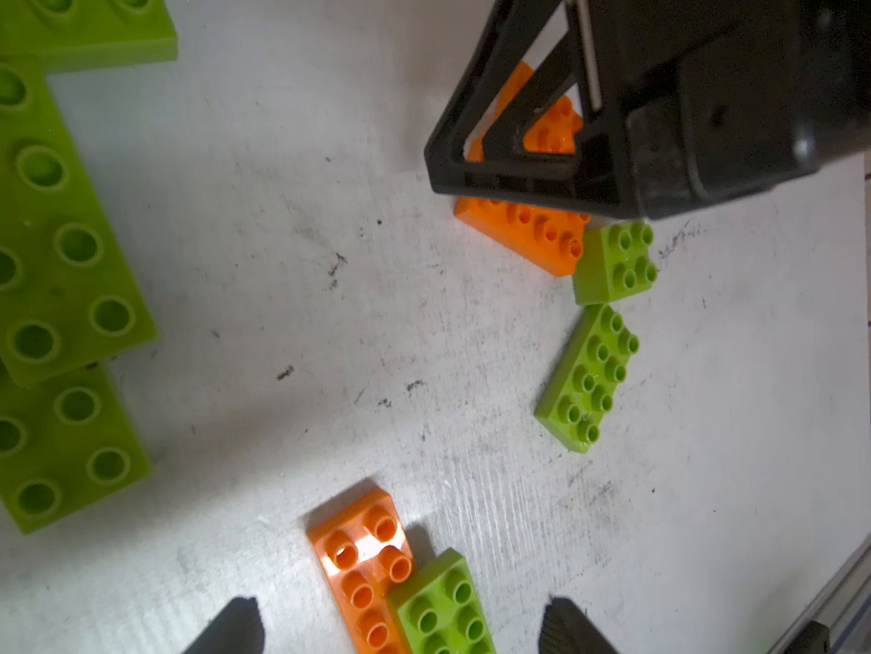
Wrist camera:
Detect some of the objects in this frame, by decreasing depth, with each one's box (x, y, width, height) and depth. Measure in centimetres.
- green toy brick: [573, 220, 85, 86]; 19.2 cm
- green toy brick: [535, 304, 105, 149]; 19.0 cm
- orange toy brick: [455, 63, 135, 214]; 18.0 cm

